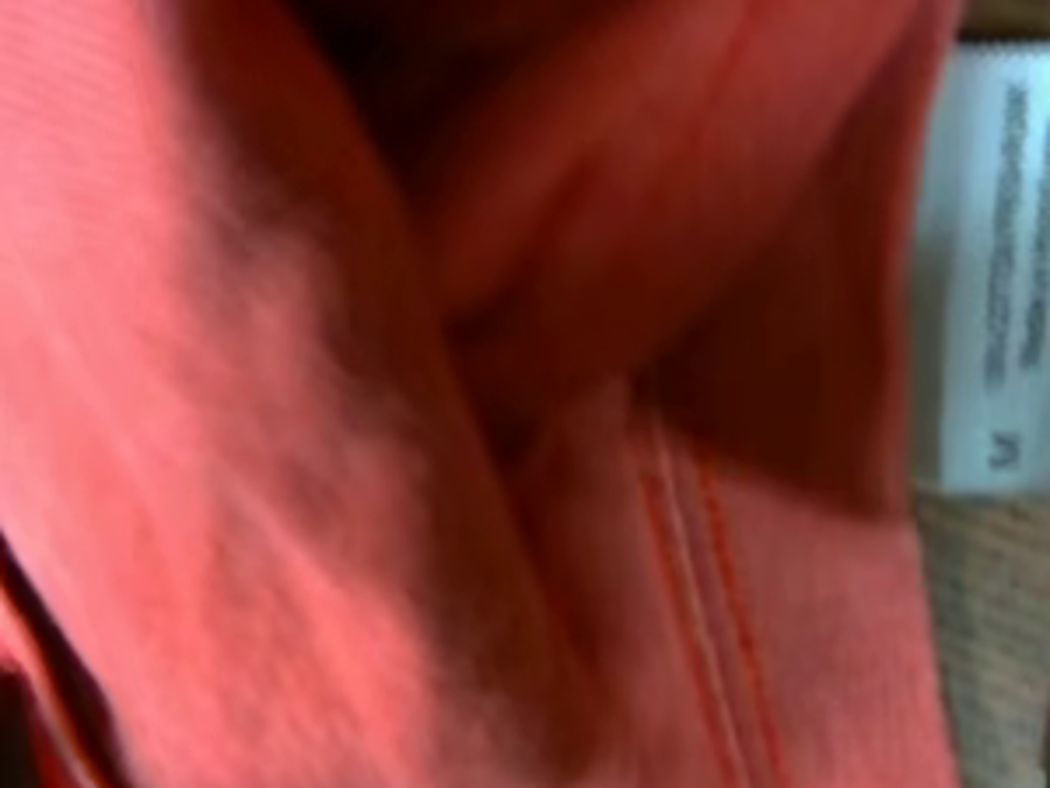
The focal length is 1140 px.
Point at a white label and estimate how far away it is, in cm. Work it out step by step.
Position in the image: (1020, 271)
Edges: (974, 491), (1049, 42)
Apparent size = √((1049 - 974)² + (491 - 42)²) = 455 px
True size ≈ 3.4 cm
Depth = focal length × true size / apparent size = 1140 × 3.4 / 455 = 8.5 cm
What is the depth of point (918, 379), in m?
0.085
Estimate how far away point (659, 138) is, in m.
0.073
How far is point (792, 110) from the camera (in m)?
0.074
